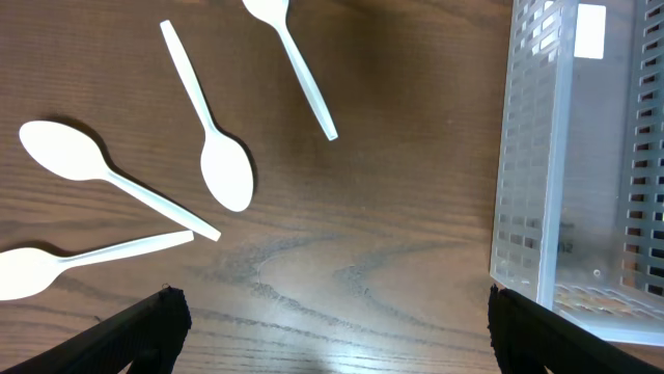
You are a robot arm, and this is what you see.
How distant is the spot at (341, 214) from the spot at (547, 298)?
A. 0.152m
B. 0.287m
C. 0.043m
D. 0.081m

A.

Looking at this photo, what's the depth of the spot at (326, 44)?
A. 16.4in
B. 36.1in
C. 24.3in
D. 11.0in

D.

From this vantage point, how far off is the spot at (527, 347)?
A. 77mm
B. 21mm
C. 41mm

A.

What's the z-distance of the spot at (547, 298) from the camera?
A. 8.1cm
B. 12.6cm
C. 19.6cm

C.

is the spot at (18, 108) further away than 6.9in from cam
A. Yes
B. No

A.

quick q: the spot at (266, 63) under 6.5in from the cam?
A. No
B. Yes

A.

